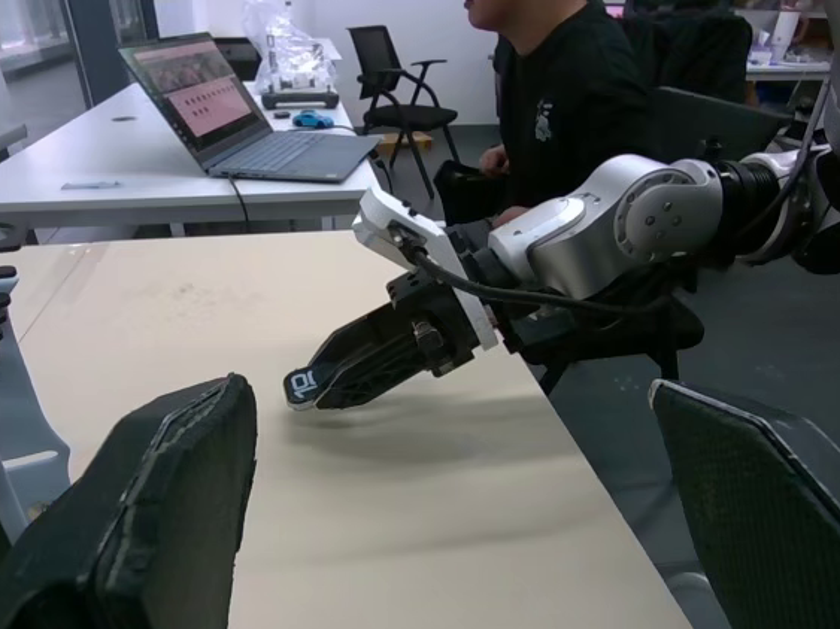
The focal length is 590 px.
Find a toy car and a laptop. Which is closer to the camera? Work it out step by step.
Toy car: at (309, 118), depth ≈ 107.4 cm
Laptop: at (184, 73), depth ≈ 90.4 cm
Depths: 90.4 < 107.4
Closer to the camera: laptop
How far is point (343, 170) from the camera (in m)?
0.906
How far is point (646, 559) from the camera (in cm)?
28.9
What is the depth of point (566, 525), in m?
0.307
